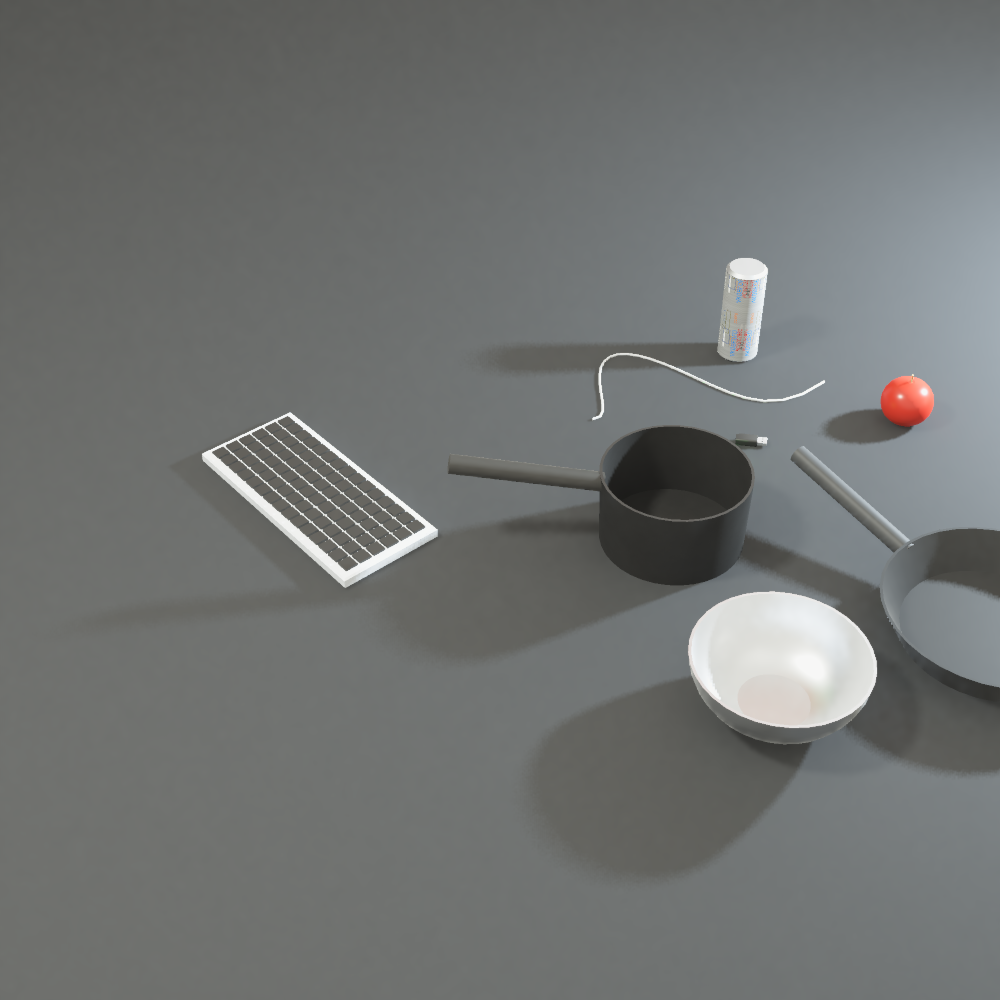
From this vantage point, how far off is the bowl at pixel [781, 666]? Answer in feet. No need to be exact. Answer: 5 feet.
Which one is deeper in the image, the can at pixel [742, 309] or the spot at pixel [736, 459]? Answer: The can at pixel [742, 309].
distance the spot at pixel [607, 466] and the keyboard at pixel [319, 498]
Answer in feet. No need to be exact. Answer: 1 foot.
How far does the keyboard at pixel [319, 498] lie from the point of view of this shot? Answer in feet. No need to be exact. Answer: 5 feet.
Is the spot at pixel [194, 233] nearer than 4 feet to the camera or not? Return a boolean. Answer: False
